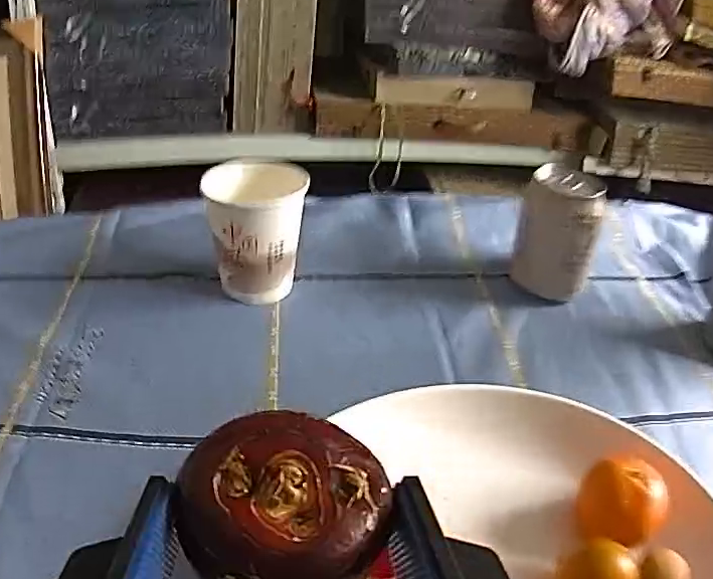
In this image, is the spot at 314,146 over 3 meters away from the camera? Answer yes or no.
no
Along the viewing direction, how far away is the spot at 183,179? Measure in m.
1.30 meters
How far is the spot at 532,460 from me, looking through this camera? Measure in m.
0.31 meters
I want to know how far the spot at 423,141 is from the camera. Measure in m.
1.29 meters
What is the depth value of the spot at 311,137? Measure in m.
1.28 meters
